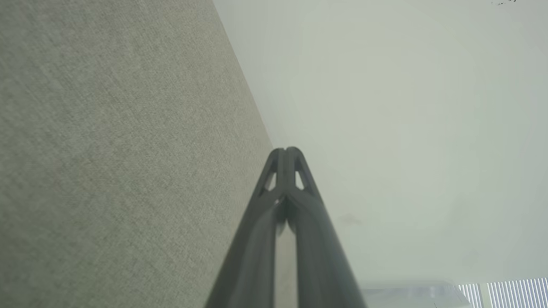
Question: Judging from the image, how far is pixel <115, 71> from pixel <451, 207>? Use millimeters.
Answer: 970mm

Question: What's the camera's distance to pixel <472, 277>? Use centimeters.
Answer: 96.8cm

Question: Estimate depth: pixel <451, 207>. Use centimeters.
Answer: 81.9cm

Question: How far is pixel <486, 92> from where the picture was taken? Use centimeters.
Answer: 57.0cm

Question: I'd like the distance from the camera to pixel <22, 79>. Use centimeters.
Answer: 13.1cm

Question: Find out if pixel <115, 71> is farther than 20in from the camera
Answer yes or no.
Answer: No

